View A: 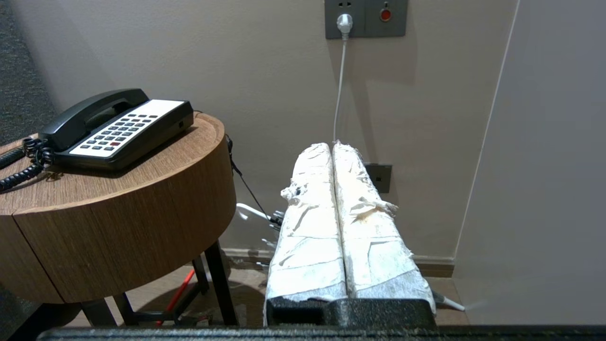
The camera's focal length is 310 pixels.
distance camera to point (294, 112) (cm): 76.7
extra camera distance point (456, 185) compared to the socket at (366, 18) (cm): 18.2
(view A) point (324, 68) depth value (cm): 70.9
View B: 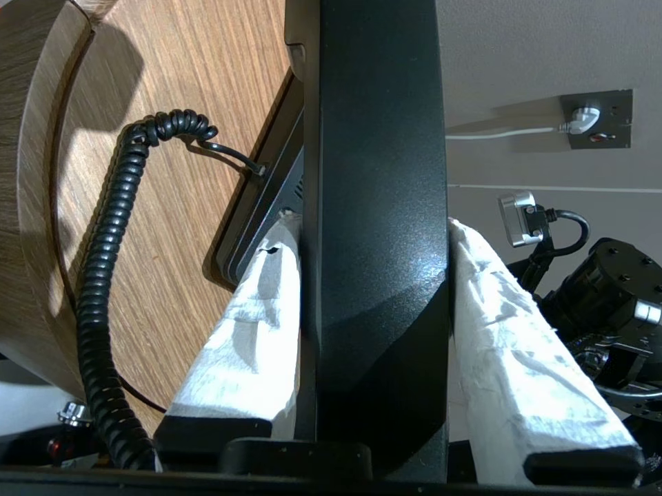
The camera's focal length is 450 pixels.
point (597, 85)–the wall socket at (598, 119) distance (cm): 10.3
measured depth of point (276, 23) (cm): 35.6
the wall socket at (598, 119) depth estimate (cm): 70.7
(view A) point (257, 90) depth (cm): 74.7
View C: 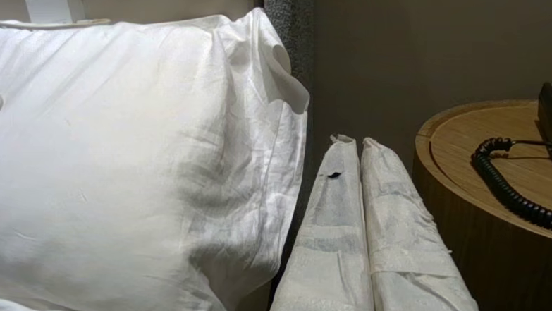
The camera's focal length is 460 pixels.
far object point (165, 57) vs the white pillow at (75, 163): point (165, 57)
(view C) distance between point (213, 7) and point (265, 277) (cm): 35.9
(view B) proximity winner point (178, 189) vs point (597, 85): point (178, 189)
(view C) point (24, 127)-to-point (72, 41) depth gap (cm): 12.8
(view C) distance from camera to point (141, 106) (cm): 42.1
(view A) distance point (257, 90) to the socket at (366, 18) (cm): 29.4
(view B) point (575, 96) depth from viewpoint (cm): 65.4
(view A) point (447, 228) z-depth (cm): 90.4
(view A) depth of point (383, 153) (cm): 80.3
